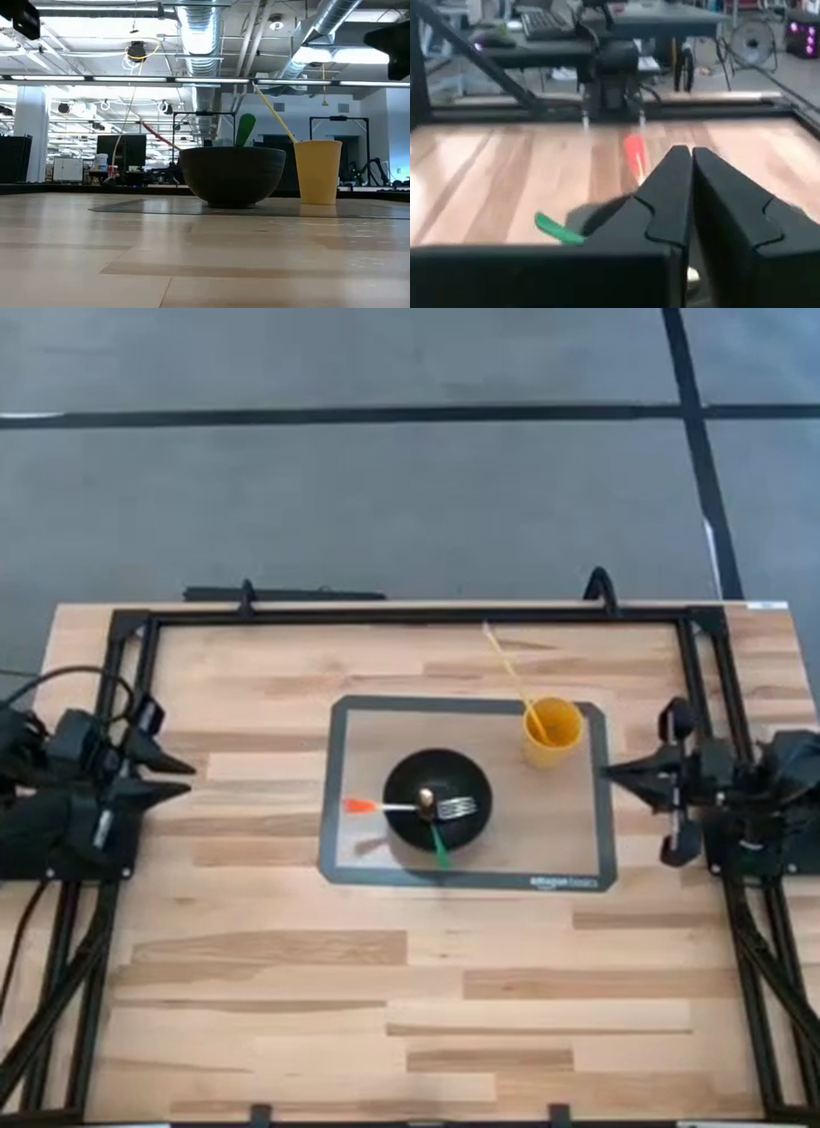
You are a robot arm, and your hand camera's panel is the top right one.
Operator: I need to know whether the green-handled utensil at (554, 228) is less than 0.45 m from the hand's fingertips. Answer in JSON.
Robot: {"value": true}
